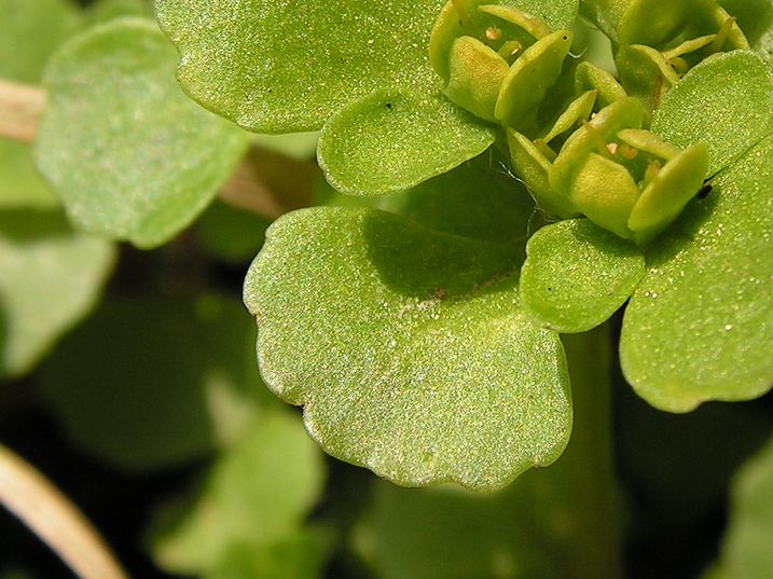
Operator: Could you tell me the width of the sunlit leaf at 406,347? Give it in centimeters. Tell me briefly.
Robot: About 1.5 centimeters across.
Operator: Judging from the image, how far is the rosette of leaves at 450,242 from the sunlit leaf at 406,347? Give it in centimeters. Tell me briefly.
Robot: Roughly 0.6 centimeters.
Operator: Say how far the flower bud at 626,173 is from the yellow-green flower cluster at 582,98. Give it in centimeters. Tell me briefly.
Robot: Approximately 0.4 centimeters.
